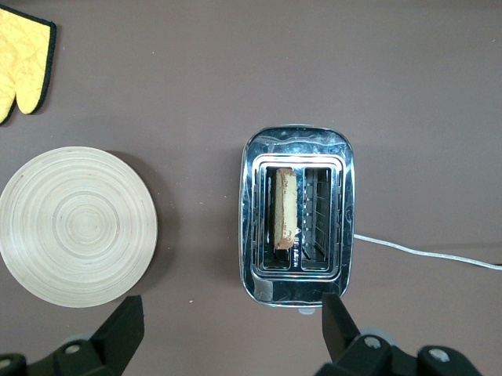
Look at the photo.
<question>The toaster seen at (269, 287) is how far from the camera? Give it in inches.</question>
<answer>The toaster seen at (269, 287) sits 16.4 inches from the camera.</answer>
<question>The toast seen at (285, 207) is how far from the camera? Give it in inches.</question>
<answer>The toast seen at (285, 207) sits 15.6 inches from the camera.</answer>
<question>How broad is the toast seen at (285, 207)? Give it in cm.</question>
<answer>The real-world width of the toast seen at (285, 207) is close to 3.0 centimetres.</answer>
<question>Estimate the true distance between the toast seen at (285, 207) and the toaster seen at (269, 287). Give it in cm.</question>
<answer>Going straight from the toast seen at (285, 207) to the toaster seen at (269, 287) covers 11.4 centimetres.</answer>
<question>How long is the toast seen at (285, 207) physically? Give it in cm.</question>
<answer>The longest side of the toast seen at (285, 207) is approximately 11.1 centimetres.</answer>
